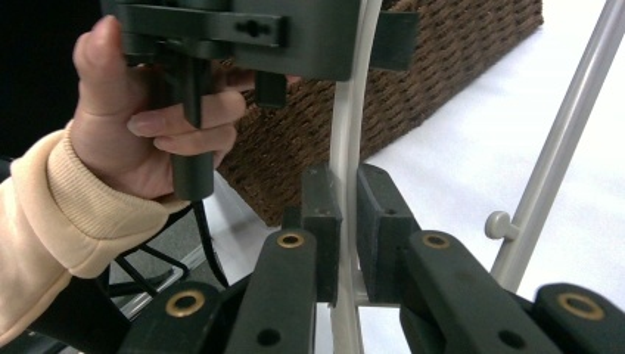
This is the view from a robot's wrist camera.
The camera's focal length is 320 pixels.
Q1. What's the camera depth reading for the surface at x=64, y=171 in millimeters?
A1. 196 mm.

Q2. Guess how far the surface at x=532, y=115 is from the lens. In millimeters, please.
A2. 281 mm.

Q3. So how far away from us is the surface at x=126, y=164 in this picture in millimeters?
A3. 199 mm.

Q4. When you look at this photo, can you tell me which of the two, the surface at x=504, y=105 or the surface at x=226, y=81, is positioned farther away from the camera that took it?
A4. The surface at x=504, y=105.

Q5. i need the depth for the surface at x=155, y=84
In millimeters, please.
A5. 180 mm.

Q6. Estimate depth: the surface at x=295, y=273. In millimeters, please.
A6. 61 mm.

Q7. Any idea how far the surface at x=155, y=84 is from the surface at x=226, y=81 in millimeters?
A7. 39 mm.

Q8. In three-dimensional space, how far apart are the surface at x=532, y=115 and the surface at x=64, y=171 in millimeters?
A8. 361 mm.

